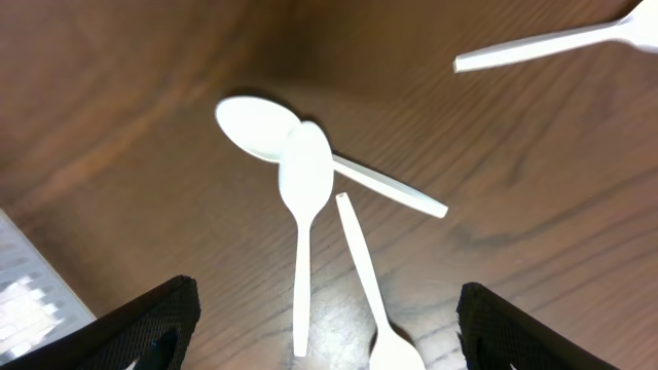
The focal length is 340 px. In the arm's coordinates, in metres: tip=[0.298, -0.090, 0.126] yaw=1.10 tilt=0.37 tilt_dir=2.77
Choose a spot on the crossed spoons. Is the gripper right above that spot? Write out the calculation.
Crossed spoons: at (303, 195)
Spot straight below the gripper: (334, 221)
Error right in the picture ≈ -0.021 m
Error up in the picture ≈ 0.017 m
Picture right, in the arm's axes = (cos(yaw), sin(yaw)) = (cos(1.10), sin(1.10)) = (0.454, 0.891)
Picture up, in the arm's axes = (-sin(yaw), cos(yaw)) = (-0.891, 0.454)
Move = error right × picture right + error up × picture up = -0.021 × (0.454, 0.891) + 0.017 × (-0.891, 0.454) = (-0.025, -0.011) m
Target = tip + move = (0.298, -0.090) + (-0.025, -0.011) = (0.273, -0.101) m
Distance to move = √((-0.025)² + (-0.011)²) = 0.027 m
Lined up (within 0.02 m)? 0.027 ≥ 0.02, so no
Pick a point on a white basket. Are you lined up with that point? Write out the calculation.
White basket: at (26, 278)
Spot straight below the gripper: (334, 221)
Error right in the picture ≈ -0.225 m
Error up in the picture ≈ -0.045 m
Picture right, in the arm's axes = (cos(yaw), sin(yaw)) = (cos(1.10), sin(1.10)) = (0.454, 0.891)
Picture up, in the arm's axes = (-sin(yaw), cos(yaw)) = (-0.891, 0.454)
Move = error right × picture right + error up × picture up = -0.225 × (0.454, 0.891) + (-0.045) × (-0.891, 0.454) = (-0.062, -0.221) m
Target = tip + move = (0.298, -0.090) + (-0.062, -0.221) = (0.236, -0.311) m
Distance to move = √((-0.062)² + (-0.221)²) = 0.230 m
Lined up (within 0.02 m)? 0.230 ≥ 0.02, so no
